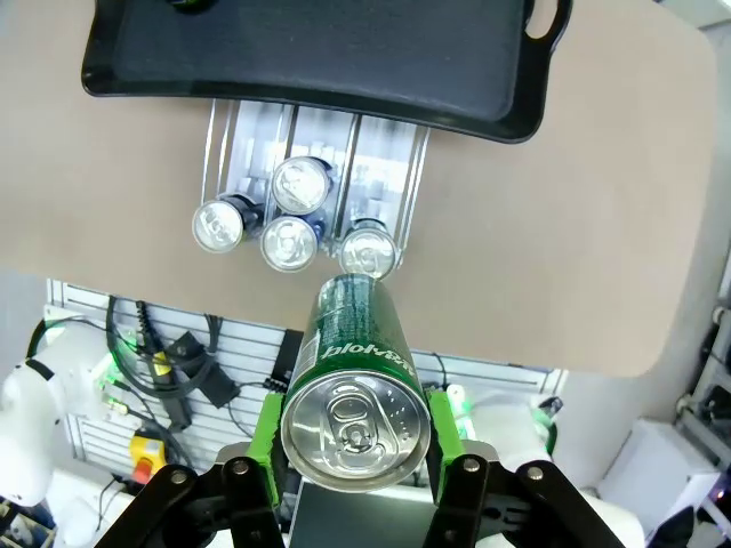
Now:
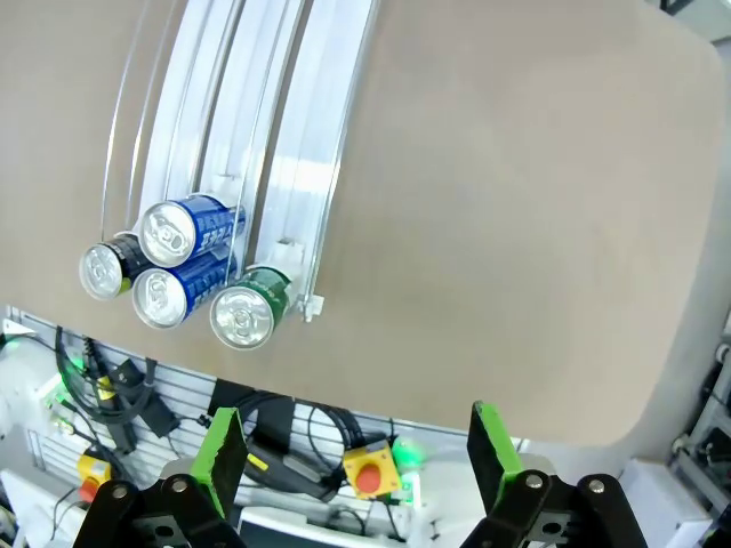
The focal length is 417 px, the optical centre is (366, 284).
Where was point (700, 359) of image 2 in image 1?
[699, 321]
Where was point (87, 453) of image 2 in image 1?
[138, 434]
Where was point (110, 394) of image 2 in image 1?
[166, 369]
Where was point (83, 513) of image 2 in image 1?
[131, 498]
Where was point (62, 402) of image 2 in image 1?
[114, 382]
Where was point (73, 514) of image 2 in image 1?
[120, 500]
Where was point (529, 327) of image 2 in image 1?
[572, 270]
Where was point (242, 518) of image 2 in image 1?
[304, 482]
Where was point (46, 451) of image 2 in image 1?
[88, 439]
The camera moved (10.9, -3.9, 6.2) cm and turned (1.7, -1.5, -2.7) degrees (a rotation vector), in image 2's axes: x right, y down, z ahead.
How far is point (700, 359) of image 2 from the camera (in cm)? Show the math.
Same point in image 1: (699, 321)
Lens distortion: too large to triangulate
Estimated depth ≈ 139.0 cm
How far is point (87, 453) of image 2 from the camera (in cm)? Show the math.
Same point in image 1: (138, 434)
Lens distortion: too large to triangulate
Estimated depth ≈ 66.7 cm
